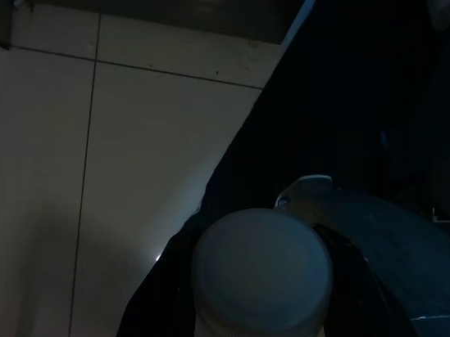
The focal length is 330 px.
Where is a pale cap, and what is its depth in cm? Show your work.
Position in the image: (261, 279)
Opposite edges: (193, 282), (331, 282)
Span in the image = 331 - 193 = 138 px
Actual span ~ 3.4 cm
Distance = focal length * actual span / span in the image = 330 * 3.4 / 138 = 8.1 cm
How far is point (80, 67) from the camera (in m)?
0.591
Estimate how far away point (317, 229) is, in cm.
9.8
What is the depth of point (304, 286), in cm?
7.7
